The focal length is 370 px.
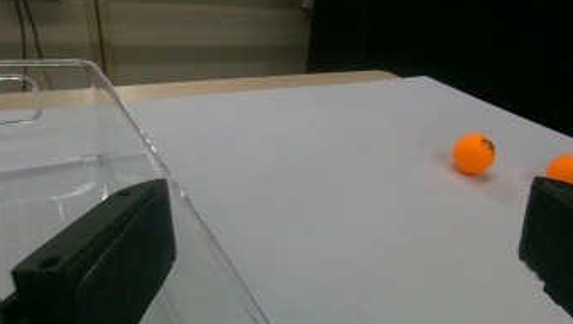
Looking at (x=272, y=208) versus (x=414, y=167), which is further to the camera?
(x=414, y=167)

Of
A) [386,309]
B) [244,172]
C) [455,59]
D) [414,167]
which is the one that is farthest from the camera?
[455,59]

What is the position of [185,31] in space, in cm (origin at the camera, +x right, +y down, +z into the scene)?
(-40.4, -52.5, 150.4)

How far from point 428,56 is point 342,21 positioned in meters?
0.408

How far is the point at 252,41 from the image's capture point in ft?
5.530

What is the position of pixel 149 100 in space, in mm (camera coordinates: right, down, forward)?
(-147, -67, 408)

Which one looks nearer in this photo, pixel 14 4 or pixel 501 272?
pixel 501 272

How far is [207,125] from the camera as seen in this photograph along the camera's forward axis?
0.376 metres

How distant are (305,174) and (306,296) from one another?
0.131m

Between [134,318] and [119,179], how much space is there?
0.207 metres

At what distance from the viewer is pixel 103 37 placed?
53.62 inches

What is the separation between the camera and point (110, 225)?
66 mm

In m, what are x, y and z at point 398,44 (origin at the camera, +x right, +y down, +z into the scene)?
(0.399, -0.419, 1.292)

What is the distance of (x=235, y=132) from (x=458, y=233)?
8.85 inches

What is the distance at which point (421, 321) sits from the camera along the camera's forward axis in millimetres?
201

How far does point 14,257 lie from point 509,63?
1077 millimetres

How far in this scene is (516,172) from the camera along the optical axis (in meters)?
0.379

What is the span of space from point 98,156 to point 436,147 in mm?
337

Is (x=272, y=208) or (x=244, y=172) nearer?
(x=272, y=208)

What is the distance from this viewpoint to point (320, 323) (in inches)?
7.61

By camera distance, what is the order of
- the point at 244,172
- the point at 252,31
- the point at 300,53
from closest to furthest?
the point at 244,172
the point at 252,31
the point at 300,53

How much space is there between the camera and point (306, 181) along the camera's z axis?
0.312m

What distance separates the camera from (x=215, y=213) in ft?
0.857
